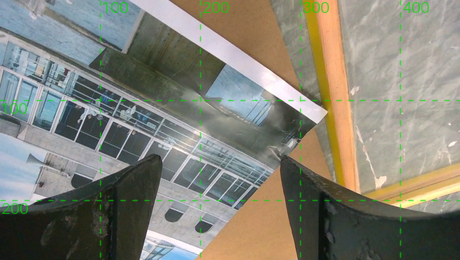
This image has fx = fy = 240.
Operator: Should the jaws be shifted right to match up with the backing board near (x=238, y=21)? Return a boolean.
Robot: true
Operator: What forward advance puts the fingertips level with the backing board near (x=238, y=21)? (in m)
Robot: 0.085m forward.
